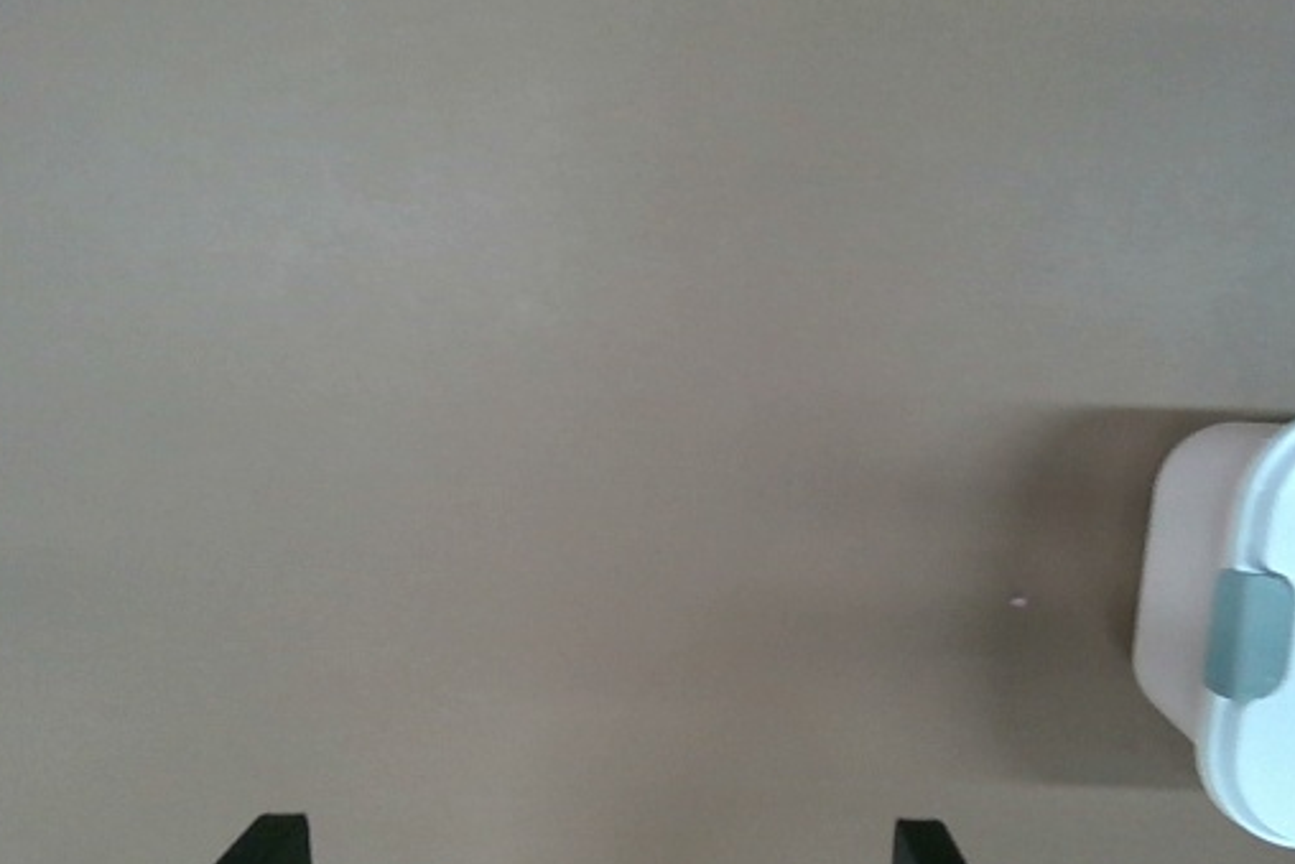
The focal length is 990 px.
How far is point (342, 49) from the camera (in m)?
0.583
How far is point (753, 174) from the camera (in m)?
0.600
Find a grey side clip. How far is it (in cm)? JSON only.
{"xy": [1250, 635], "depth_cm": 48.4}
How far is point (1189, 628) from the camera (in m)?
0.557
